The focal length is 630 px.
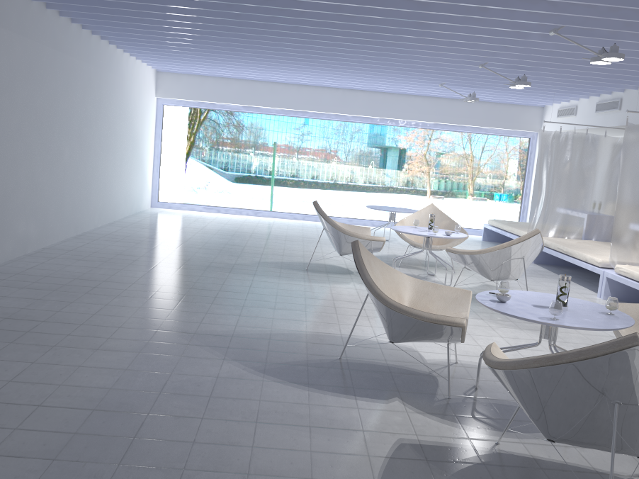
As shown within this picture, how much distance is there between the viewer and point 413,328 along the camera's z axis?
344 cm

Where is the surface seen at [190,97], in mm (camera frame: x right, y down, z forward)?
(-2305, -2546, 11205)

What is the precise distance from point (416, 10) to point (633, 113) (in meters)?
4.73

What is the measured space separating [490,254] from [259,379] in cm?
308

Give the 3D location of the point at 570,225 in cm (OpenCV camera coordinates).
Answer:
(354, -20, 891)

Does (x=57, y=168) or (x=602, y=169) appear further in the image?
(x=602, y=169)

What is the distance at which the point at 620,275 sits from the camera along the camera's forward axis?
6495mm

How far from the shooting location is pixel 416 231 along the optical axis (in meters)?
6.70

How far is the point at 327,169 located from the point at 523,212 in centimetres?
403

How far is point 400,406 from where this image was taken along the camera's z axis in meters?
3.28

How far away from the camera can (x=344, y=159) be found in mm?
13210

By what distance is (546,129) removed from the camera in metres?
11.2

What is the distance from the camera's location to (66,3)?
591 centimetres

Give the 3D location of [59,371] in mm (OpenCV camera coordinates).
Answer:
(-1372, 698, 3307)

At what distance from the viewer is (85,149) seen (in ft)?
25.4

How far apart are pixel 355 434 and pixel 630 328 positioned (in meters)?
2.12

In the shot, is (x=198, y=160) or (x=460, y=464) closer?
(x=460, y=464)

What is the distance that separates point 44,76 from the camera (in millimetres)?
6358

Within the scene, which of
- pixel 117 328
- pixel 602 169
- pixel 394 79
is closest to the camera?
pixel 117 328

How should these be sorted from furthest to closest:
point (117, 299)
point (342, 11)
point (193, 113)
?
point (193, 113) > point (342, 11) > point (117, 299)

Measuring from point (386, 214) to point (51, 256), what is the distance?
8.27 m

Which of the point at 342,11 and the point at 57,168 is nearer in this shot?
the point at 342,11

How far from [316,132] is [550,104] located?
182 inches
